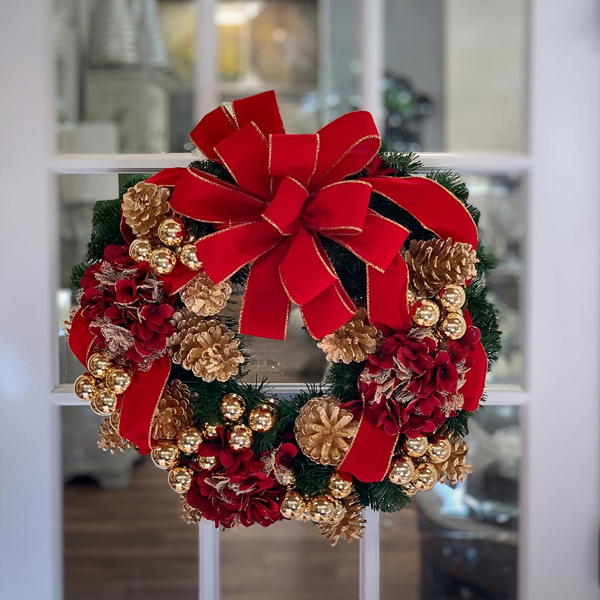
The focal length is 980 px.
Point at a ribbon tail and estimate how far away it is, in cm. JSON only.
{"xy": [266, 298], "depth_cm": 133.1}
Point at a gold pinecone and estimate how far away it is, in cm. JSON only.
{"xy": [440, 264], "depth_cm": 133.4}
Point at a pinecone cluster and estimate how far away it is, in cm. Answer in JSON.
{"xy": [204, 347], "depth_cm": 134.1}
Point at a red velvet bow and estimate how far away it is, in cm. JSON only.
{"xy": [285, 213], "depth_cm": 126.7}
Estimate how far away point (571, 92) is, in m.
1.670
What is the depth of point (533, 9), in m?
1.671
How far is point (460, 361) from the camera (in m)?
1.330
